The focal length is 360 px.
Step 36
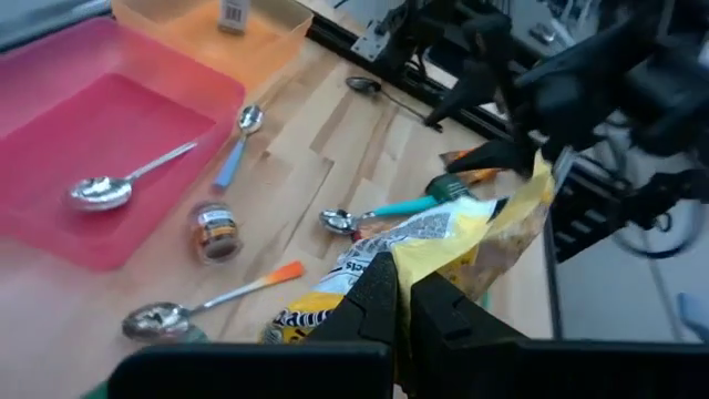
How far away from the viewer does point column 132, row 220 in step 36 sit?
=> ~32.3 cm
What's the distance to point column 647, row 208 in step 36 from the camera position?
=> ~72.8 cm
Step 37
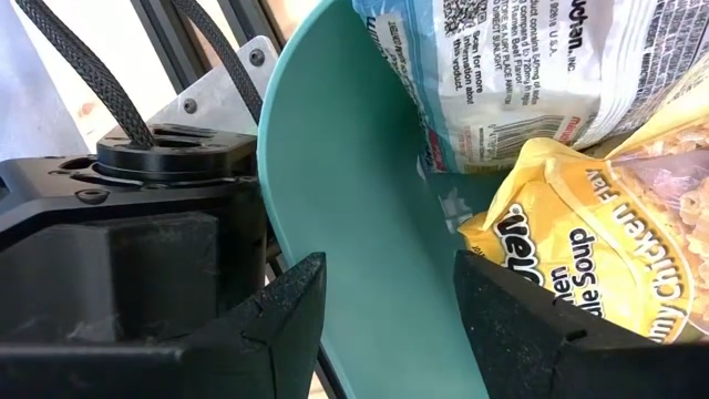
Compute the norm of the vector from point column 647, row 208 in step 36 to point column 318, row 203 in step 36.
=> ~69.9 cm
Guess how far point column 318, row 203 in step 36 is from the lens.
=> ~45.6 cm
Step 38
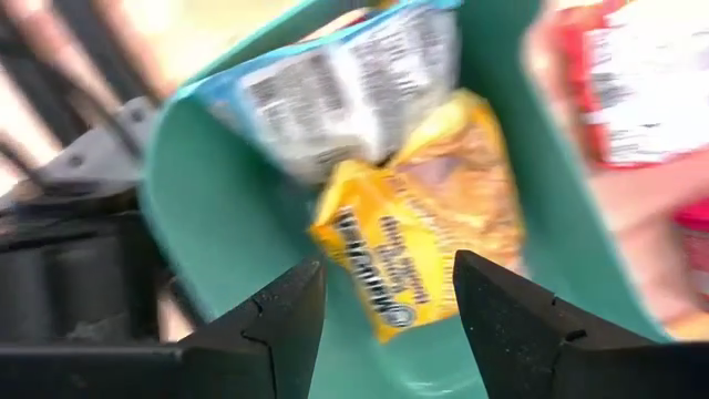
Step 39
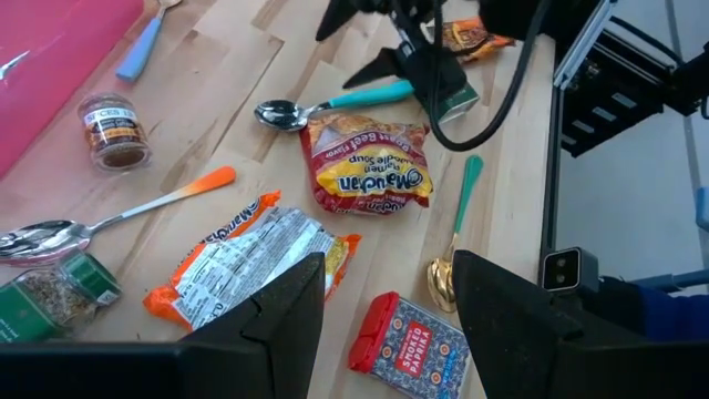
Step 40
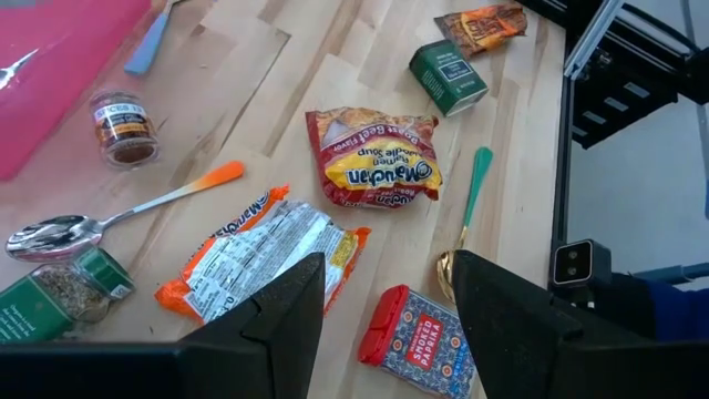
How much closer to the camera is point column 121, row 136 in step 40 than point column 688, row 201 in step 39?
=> 159.8 cm
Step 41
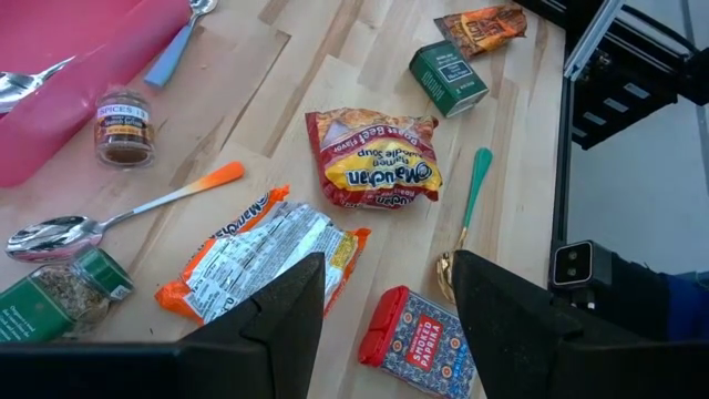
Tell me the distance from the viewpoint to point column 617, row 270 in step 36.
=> ~203.3 cm
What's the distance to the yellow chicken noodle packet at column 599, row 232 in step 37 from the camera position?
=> ~12.8 cm
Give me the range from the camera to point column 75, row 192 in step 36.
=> ~31.9 cm
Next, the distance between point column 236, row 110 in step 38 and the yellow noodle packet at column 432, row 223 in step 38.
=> ~12.6 cm
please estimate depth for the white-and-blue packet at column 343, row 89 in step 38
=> ~15.1 cm
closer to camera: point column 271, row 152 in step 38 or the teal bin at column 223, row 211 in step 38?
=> point column 271, row 152 in step 38
